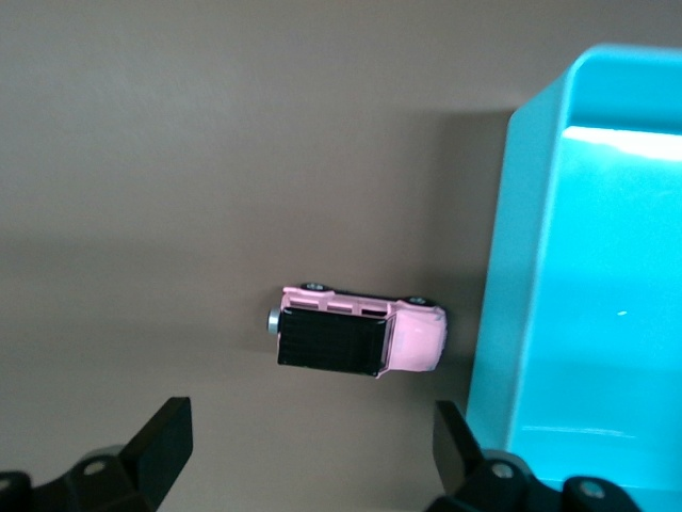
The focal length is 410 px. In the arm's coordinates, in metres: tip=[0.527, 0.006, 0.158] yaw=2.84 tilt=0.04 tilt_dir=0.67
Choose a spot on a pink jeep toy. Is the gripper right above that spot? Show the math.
Pink jeep toy: at (327, 330)
Spot straight below the gripper: (330, 319)
Offset right in the picture ~ -0.002 m
Offset up in the picture ~ -0.007 m
Picture right, in the arm's axes = (cos(yaw), sin(yaw)) = (cos(2.84), sin(2.84)) = (-0.955, 0.297)
Picture up, in the arm's axes = (-sin(yaw), cos(yaw)) = (-0.297, -0.955)
Move = offset right * picture right + offset up * picture up = -0.002 * (-0.955, 0.297) + (-0.007) * (-0.297, -0.955) = (0.004, 0.006) m
Target = tip + move = (0.527, 0.006) + (0.004, 0.006) = (0.531, 0.012) m
Distance to move = sqrt(0.004**2 + 0.006**2) = 0.007 m
Lined up (within 0.02 m)? 0.007 < 0.02, so yes
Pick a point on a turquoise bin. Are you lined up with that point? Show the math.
Turquoise bin: at (577, 381)
Spot straight below the gripper: (330, 319)
Offset right in the picture ~ 0.196 m
Offset up in the picture ~ -0.067 m
Picture right, in the arm's axes = (cos(yaw), sin(yaw)) = (cos(2.84), sin(2.84)) = (-0.955, 0.297)
Picture up, in the arm's axes = (-sin(yaw), cos(yaw)) = (-0.297, -0.955)
Move = offset right * picture right + offset up * picture up = 0.196 * (-0.955, 0.297) + (-0.067) * (-0.297, -0.955) = (-0.167, 0.122) m
Target = tip + move = (0.527, 0.006) + (-0.167, 0.122) = (0.360, 0.128) m
Distance to move = sqrt((-0.167)**2 + 0.122**2) = 0.207 m
Lined up (within 0.02 m)? 0.207 >= 0.02, so no
